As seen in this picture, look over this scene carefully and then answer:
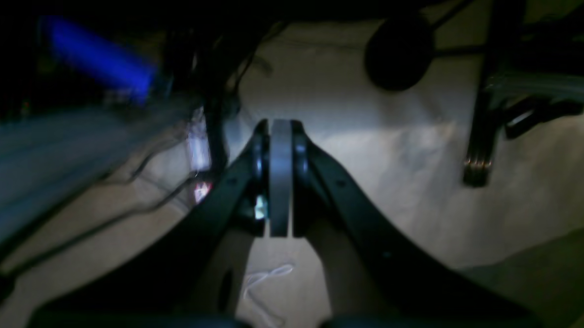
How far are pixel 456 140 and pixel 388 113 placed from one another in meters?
0.11

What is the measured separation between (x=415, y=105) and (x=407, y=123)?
2.5 centimetres

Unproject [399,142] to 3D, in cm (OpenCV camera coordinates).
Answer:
(14.4, -2.9, 36.7)

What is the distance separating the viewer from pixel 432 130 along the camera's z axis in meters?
0.37

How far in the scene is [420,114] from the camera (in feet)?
1.18

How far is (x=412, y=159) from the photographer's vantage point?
0.38m

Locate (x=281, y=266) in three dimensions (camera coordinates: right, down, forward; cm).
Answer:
(-1.6, 15.1, 39.8)

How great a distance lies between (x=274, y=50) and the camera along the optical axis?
31.1 centimetres

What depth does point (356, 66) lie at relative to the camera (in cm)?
33.1

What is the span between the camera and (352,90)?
0.34 meters

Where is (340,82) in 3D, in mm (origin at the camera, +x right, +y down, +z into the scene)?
(59, -100, 335)

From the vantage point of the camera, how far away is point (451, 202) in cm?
40.0

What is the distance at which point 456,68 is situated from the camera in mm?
343

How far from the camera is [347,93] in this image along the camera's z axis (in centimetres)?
34.0
